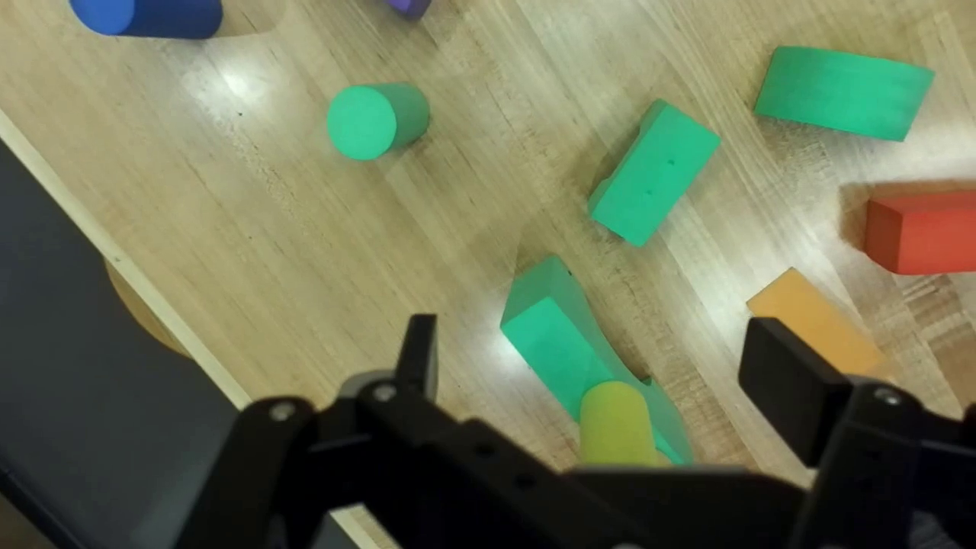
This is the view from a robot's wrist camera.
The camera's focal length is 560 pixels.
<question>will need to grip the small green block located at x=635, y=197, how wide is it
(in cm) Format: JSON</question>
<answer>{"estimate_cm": 3.9}</answer>
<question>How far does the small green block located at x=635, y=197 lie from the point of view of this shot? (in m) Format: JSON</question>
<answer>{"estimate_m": 0.321}</answer>
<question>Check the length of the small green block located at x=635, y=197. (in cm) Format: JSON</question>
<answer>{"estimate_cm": 7.4}</answer>
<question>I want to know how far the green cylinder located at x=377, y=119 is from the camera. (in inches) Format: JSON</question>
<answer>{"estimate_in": 11.4}</answer>
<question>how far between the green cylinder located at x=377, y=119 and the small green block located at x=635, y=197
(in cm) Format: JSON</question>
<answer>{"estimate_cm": 14.9}</answer>
